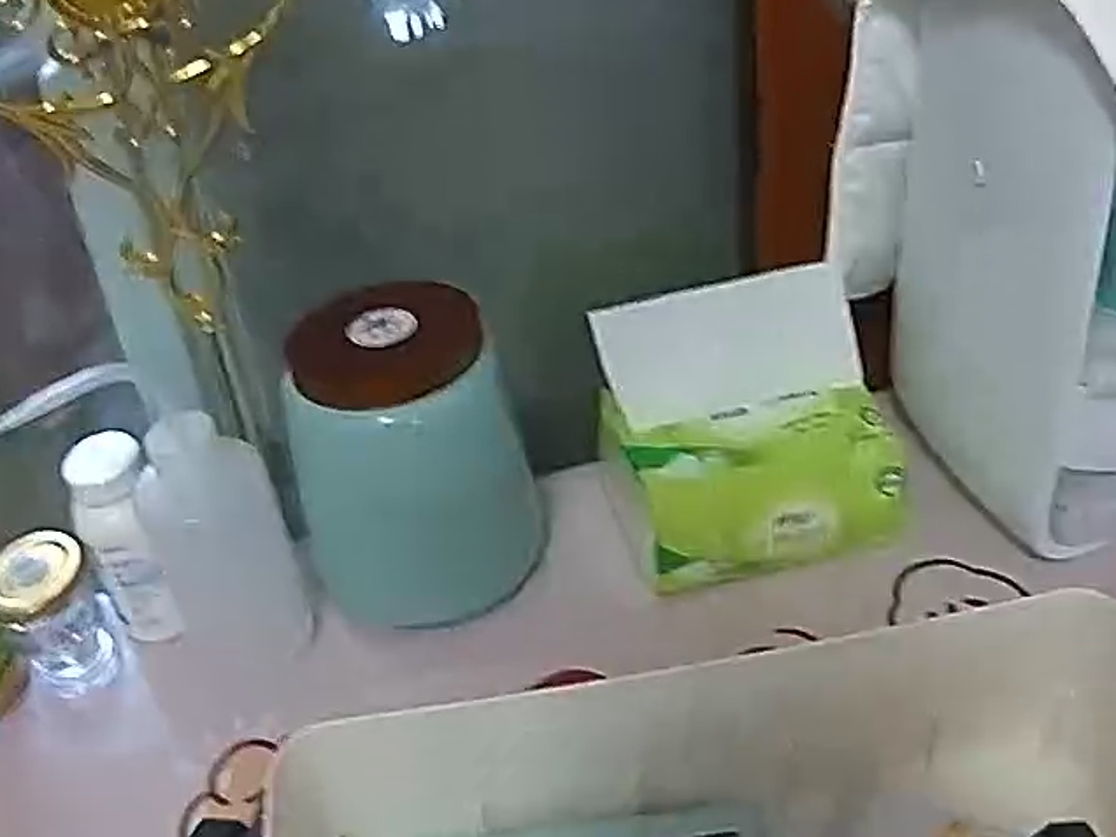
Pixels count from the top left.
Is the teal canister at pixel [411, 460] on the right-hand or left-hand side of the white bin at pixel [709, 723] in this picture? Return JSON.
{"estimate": "left"}
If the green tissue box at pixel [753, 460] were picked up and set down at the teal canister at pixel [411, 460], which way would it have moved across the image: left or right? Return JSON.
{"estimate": "left"}
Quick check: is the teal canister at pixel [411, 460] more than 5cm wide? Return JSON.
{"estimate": true}
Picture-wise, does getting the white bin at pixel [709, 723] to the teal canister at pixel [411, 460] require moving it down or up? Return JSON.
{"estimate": "up"}
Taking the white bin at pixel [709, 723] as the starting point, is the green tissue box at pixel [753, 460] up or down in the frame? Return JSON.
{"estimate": "up"}
